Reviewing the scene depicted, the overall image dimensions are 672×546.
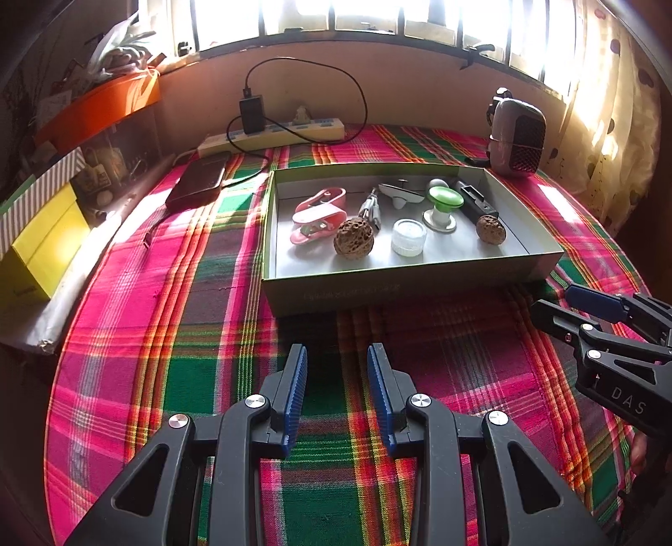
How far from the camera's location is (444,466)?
0.162 feet

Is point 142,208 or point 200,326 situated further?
point 142,208

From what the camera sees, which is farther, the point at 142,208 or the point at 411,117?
the point at 411,117

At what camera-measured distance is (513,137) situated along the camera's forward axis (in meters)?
0.268

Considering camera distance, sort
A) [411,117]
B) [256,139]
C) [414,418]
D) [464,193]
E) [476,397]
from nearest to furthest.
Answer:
[414,418], [476,397], [464,193], [256,139], [411,117]

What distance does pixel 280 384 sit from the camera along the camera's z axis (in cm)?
9.0

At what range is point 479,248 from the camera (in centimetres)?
20.6

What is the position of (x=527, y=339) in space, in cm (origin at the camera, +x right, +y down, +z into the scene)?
(13.8, 3.9, 14.6)

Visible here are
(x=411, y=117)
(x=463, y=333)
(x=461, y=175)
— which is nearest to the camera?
(x=463, y=333)

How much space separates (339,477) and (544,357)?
15.7cm

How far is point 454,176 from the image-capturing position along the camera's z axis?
0.831 feet

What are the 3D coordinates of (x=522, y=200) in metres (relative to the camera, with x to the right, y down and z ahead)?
(0.260, -0.118, 0.278)

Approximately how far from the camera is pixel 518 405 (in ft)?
0.384

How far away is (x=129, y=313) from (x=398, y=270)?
0.210m

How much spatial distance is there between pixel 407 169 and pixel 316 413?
0.785ft

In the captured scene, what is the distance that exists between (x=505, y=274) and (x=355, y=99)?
0.474 meters

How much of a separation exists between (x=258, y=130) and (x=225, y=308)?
1.168 feet

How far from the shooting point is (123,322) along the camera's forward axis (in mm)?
158

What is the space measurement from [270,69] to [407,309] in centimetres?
51.6

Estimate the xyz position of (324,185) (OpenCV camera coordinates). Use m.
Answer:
(-0.012, -0.101, 0.248)

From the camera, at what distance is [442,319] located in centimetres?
16.1

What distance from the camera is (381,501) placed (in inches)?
3.62
